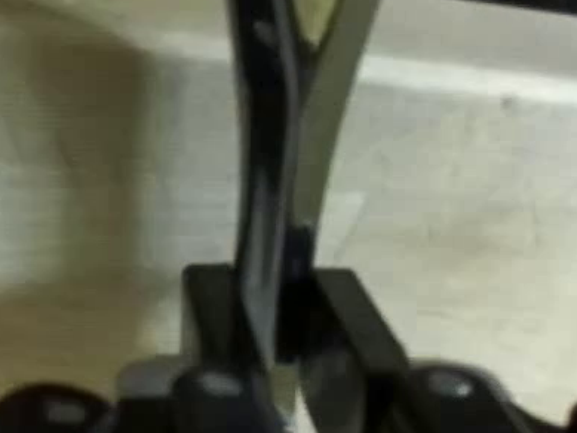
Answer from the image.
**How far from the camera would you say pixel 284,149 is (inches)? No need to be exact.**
Around 6 inches

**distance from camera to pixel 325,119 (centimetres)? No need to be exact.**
Around 14 centimetres

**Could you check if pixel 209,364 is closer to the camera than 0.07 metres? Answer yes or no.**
No

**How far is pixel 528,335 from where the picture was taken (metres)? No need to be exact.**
Around 0.21 metres

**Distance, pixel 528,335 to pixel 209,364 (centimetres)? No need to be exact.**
Around 10 centimetres

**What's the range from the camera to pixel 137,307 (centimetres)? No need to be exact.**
Around 18 centimetres

